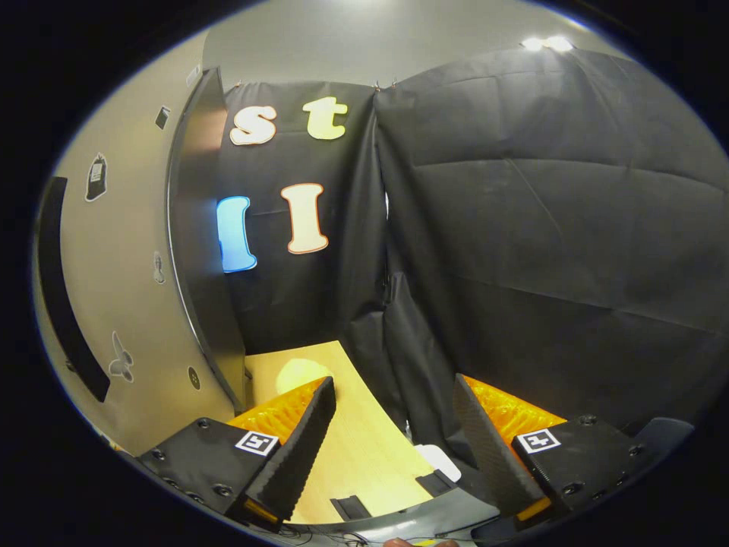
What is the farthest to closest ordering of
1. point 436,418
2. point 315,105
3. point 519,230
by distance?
1. point 436,418
2. point 315,105
3. point 519,230

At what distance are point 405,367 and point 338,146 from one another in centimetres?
113.5

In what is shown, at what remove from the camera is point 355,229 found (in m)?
1.016

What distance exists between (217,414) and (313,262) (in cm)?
76.4

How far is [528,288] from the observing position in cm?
50.0

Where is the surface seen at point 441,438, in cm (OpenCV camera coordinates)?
(39.1, 103.2, 98.9)

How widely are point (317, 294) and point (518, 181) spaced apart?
0.882 metres

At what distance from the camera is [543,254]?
0.452 metres

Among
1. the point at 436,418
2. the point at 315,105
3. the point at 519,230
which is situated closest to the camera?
the point at 519,230

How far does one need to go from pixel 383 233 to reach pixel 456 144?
507 millimetres

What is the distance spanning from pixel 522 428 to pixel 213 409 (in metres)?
0.464

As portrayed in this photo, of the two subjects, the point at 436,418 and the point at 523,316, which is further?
the point at 436,418

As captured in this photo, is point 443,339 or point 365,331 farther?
point 365,331

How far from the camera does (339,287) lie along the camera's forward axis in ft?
3.511

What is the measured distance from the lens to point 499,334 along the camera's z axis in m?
0.592

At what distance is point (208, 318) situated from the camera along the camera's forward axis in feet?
1.344

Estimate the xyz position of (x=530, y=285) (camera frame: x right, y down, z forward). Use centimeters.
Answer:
(40.6, 3.1, 49.5)

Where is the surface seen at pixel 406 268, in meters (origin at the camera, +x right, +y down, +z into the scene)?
(0.169, -0.023, 0.960)

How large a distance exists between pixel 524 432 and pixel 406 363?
38.93 inches

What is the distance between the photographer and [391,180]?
2.901 ft

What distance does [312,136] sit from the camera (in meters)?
0.859

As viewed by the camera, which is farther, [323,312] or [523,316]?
[323,312]

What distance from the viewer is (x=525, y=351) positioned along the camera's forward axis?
0.520 metres
